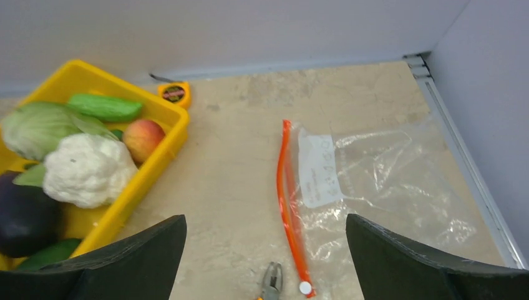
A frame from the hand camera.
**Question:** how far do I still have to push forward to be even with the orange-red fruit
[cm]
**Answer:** 23.1

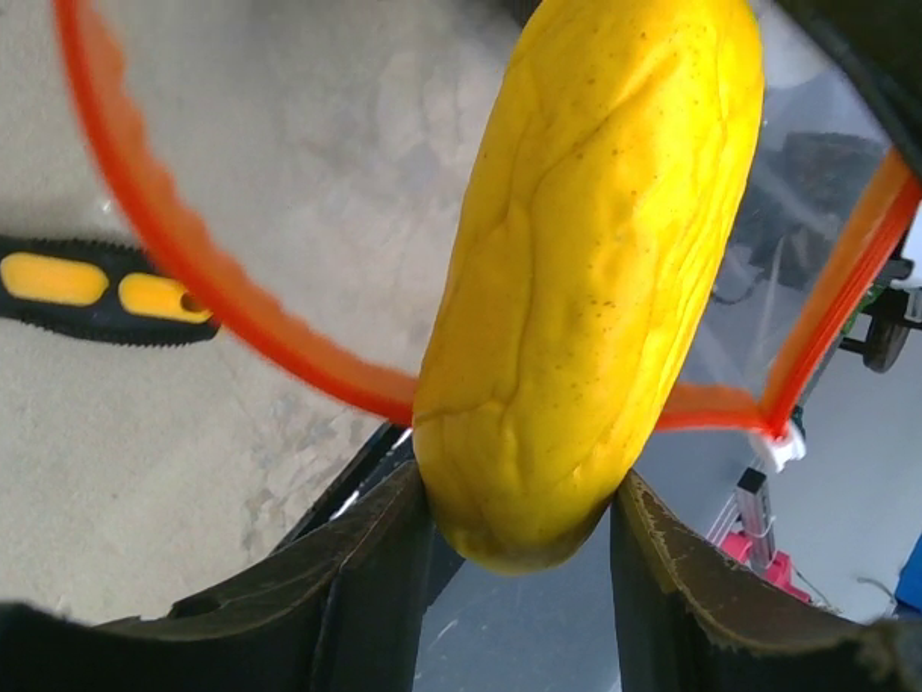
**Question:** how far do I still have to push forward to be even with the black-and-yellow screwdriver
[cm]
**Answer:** 5.4

